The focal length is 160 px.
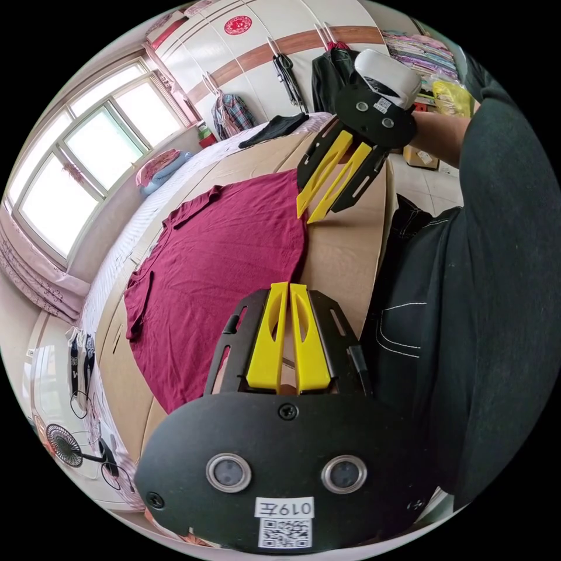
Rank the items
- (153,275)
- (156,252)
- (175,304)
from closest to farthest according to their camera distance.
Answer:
(175,304)
(153,275)
(156,252)

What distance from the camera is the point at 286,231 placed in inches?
12.46

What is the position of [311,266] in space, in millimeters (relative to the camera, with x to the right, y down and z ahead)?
(47, -28, 274)

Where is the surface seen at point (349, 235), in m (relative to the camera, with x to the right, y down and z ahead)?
(0.119, -0.087, 0.275)

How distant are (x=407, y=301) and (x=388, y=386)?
0.394ft

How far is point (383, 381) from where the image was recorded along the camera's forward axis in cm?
18.0

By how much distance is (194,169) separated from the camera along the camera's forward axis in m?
1.259

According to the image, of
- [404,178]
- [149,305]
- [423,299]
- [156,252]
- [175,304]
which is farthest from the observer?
[404,178]

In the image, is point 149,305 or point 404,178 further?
point 404,178

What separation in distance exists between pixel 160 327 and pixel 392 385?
0.481 meters

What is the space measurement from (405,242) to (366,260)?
0.128 m

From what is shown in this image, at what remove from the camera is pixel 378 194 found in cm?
29.1

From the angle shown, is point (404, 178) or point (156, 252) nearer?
point (156, 252)

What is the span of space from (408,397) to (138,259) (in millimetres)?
1113

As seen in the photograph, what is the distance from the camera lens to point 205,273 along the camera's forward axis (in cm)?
34.6

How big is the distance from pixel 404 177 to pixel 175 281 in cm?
225.9

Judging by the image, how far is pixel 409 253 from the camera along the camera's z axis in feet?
0.775

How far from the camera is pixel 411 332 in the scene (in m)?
0.165

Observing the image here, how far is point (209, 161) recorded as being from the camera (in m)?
1.128

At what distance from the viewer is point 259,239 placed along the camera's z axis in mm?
333

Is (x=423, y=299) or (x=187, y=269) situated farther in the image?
(x=187, y=269)

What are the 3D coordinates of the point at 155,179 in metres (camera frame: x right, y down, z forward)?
(-1.755, -1.431, 1.568)

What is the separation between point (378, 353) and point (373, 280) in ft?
0.362
